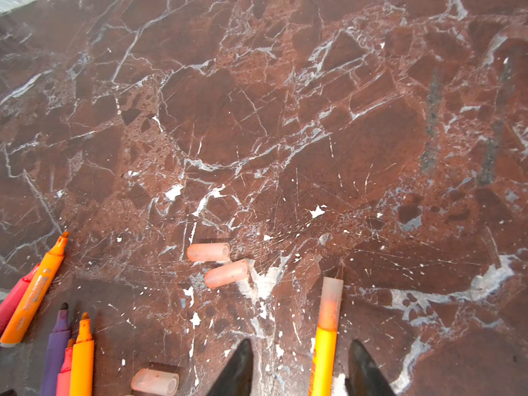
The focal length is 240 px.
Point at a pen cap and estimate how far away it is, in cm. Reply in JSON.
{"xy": [156, 382], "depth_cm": 19.9}
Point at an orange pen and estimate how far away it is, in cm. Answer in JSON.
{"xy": [19, 323], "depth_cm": 25.4}
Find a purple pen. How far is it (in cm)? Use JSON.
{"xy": [59, 335], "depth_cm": 23.7}
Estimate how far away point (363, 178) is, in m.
0.207
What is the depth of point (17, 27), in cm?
43.5
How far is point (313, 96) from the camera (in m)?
0.238
